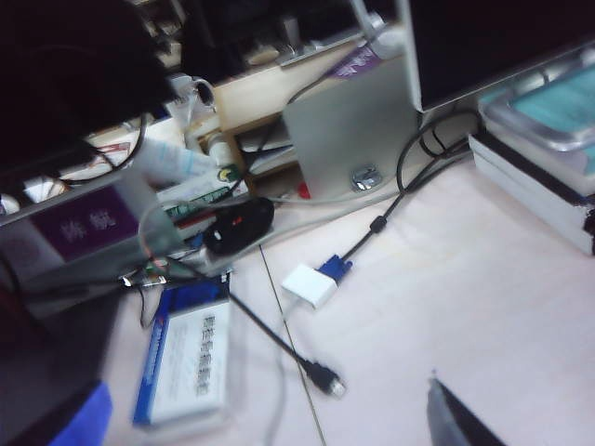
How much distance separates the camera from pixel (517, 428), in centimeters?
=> approximately 33.8 cm
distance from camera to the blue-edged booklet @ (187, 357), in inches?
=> approximately 18.2 in
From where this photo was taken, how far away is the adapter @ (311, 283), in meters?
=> approximately 0.509 m
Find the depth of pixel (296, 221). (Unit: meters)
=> approximately 0.630 m
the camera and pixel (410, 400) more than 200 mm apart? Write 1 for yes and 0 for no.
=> 1
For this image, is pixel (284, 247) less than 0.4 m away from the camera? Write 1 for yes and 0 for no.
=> 0
